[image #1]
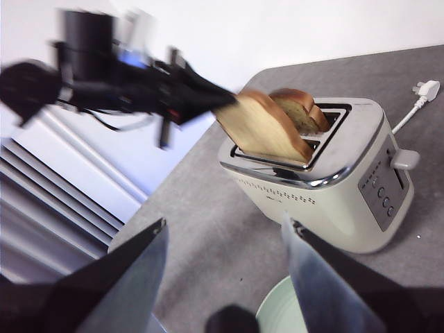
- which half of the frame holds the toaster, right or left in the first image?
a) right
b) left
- a
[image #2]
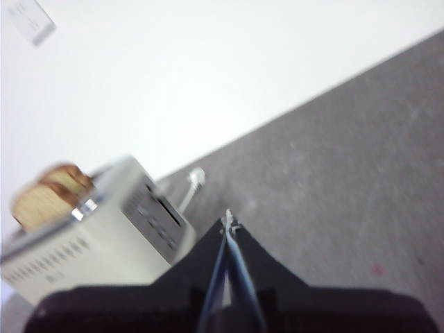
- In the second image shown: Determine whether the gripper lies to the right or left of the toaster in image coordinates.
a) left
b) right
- b
